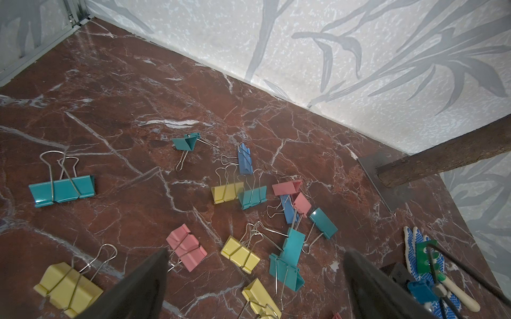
Does the pink clip at 290,187 sit left of your fingertips?
Options: Yes | No
No
To reach the teal binder clip at 322,221, which way would the yellow clip at 235,251 need to slide across the image, right or left?
Options: right | left
right
With respect to the pink clip at 290,187, does the yellow clip at 235,251 appear down or up in the frame?
Options: down | up
down
